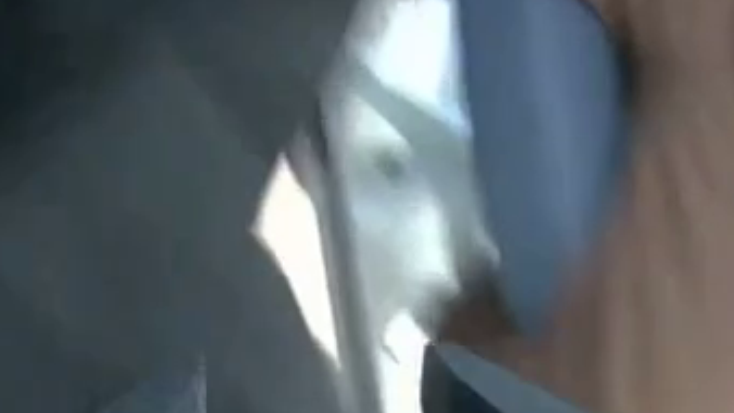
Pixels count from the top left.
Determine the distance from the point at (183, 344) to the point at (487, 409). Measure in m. Roughly 0.113 meters
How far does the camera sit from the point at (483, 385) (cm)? Roughly 9.1 centimeters
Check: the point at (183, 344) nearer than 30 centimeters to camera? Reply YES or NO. YES
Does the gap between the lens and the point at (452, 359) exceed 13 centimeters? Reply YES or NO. NO
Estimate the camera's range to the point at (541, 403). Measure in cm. Roughly 8.6 centimeters
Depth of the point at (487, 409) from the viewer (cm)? Roughly 8.5 centimeters
